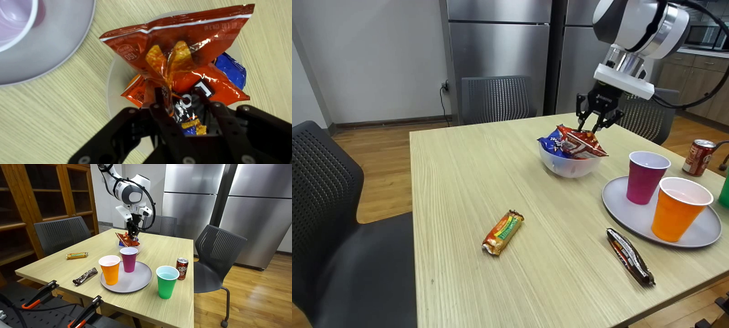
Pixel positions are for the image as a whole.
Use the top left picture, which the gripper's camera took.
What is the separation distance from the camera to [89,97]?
0.274 metres

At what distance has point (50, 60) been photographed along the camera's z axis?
23.4 centimetres

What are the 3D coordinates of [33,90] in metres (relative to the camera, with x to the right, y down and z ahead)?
(-0.168, 0.015, 0.246)

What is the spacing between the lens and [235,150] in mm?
75

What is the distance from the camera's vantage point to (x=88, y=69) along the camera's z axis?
0.860ft

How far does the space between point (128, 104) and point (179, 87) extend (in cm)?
12.0

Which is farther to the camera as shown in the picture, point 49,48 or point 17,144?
point 17,144

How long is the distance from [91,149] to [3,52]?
0.729ft

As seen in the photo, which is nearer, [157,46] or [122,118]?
[122,118]

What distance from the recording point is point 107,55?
266mm

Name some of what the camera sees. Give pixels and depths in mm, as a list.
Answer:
- red chip bag (182, 45): 138 mm
- blue bag (230, 70): 235 mm
- orange-red bag (221, 88): 181 mm

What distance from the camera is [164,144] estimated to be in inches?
3.36

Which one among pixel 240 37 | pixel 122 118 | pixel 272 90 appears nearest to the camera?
pixel 122 118

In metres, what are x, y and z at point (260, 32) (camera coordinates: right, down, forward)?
(0.239, -0.101, 0.353)

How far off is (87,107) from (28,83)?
0.091 m

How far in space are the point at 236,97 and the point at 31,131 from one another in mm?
295

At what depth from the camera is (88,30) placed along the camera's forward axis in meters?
0.248

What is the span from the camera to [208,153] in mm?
82
